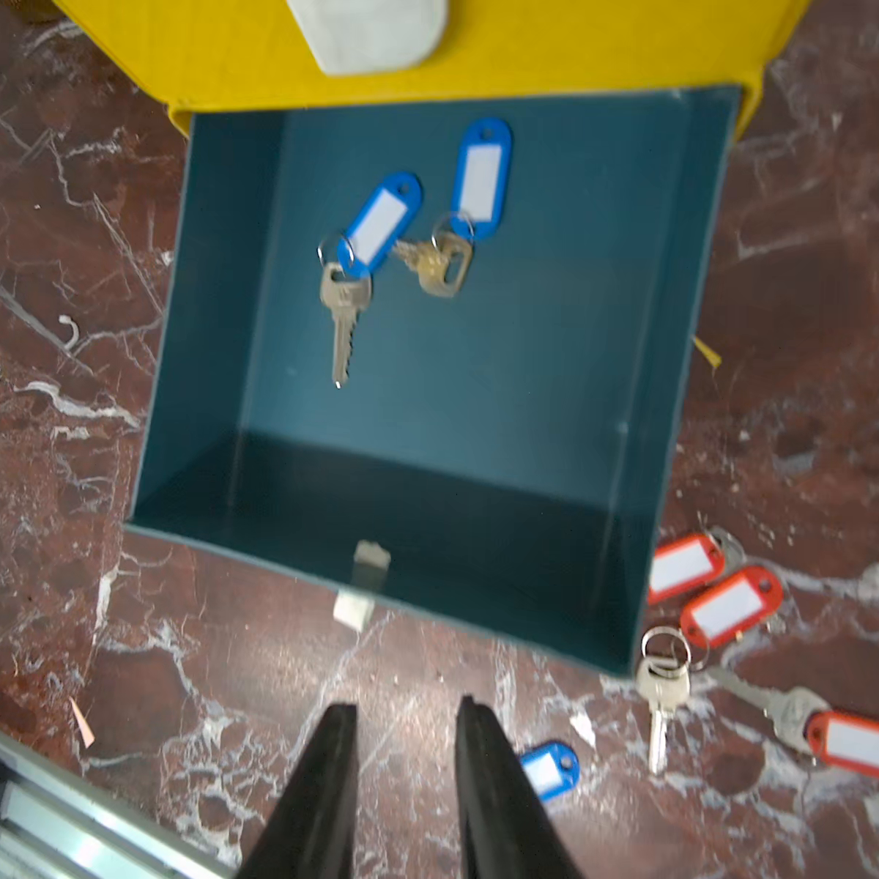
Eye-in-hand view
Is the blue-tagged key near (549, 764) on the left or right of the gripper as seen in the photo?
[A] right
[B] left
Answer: [A]
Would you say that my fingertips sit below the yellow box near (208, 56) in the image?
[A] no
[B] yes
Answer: [B]
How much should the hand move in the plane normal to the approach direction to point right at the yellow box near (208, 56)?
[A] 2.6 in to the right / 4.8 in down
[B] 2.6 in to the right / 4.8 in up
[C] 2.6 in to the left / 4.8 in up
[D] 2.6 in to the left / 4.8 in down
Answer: [C]
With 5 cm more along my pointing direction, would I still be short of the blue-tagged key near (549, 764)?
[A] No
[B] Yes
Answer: [B]
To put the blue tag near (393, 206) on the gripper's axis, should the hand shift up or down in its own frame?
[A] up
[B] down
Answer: [A]
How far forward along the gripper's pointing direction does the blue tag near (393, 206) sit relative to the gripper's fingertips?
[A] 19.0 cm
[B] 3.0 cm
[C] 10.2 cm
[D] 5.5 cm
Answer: [A]
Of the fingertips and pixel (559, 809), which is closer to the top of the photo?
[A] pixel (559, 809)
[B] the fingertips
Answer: [B]
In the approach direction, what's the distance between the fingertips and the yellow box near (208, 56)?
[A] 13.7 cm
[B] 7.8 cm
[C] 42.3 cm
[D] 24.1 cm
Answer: [A]
